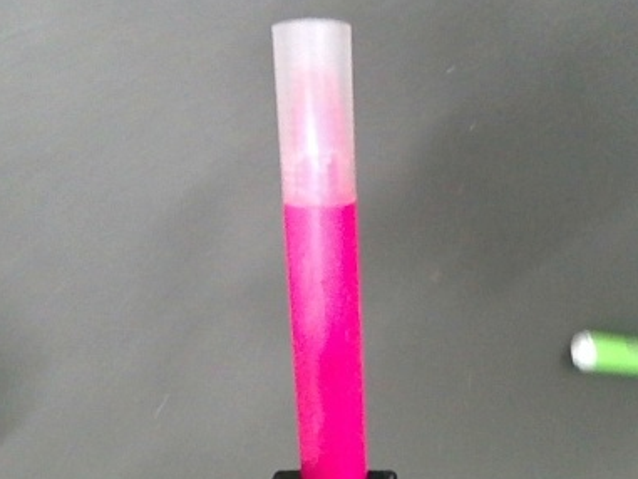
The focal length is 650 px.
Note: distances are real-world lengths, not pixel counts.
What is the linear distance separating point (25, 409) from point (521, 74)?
25.3cm

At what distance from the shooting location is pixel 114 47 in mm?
245

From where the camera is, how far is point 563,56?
0.26 meters

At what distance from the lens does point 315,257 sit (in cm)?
13.1

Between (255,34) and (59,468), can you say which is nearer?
(255,34)

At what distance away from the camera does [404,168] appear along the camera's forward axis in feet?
0.88

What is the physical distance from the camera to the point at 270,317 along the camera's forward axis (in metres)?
0.28

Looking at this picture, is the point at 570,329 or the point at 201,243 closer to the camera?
the point at 201,243

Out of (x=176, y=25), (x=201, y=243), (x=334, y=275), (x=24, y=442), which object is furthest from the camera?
(x=24, y=442)

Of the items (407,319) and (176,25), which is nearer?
(176,25)

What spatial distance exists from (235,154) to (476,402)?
6.48 inches

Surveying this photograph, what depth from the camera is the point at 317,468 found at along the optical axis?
5.46 inches

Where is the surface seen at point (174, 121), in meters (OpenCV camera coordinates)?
(-0.054, -0.044, 0.255)

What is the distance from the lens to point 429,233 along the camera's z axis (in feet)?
0.91

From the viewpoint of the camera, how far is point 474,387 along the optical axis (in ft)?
1.00

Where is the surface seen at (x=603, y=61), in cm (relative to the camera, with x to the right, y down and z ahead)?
(11.6, -7.3, 26.1)

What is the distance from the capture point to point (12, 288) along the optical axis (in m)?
0.27

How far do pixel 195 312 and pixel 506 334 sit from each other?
14.3 cm

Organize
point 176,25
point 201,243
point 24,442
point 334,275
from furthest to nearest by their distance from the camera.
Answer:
point 24,442, point 201,243, point 176,25, point 334,275

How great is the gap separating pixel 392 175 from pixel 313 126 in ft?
0.48

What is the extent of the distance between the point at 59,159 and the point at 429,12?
0.15 m

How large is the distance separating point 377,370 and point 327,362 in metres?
0.17

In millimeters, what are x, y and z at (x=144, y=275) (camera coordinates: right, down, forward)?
(-71, 15, 273)
